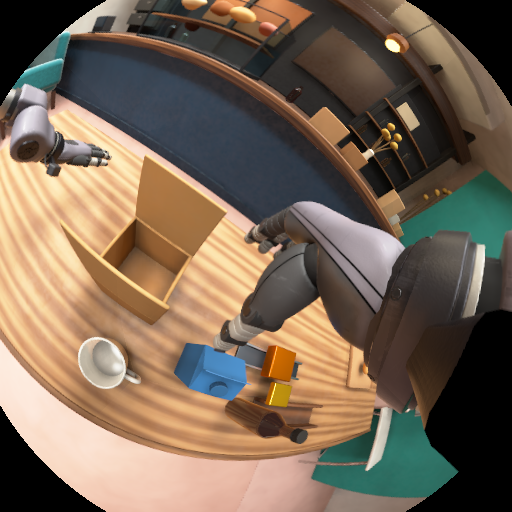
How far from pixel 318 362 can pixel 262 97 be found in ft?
5.189

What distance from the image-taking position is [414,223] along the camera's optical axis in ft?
6.297

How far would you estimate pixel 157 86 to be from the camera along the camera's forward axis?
94.1 cm

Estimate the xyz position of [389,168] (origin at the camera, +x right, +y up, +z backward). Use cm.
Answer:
(209.8, 137.5, -201.6)

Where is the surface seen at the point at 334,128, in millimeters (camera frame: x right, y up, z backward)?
(649, 1055, -1114)

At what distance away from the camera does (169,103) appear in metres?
1.090

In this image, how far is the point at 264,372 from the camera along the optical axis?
17.05 inches

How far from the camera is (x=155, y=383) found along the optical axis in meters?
0.302

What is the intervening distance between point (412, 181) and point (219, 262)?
10.594 ft

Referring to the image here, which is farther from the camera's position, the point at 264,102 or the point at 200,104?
the point at 200,104

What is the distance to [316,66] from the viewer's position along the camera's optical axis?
4.223 ft

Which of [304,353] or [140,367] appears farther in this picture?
[304,353]

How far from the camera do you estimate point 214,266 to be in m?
0.544

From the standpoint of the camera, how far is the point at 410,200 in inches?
119.81

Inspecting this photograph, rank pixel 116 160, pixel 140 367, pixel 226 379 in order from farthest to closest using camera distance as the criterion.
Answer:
pixel 116 160 → pixel 140 367 → pixel 226 379

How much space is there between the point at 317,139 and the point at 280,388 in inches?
55.27

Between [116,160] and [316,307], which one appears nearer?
[116,160]

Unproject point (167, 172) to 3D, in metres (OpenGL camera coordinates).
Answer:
(-0.127, 0.120, -0.216)

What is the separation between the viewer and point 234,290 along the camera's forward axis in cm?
55.1

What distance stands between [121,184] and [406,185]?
3434 mm

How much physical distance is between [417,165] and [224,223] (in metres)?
3.186

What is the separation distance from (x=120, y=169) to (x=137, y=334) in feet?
1.787

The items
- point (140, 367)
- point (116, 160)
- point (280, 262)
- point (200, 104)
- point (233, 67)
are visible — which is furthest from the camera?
point (200, 104)
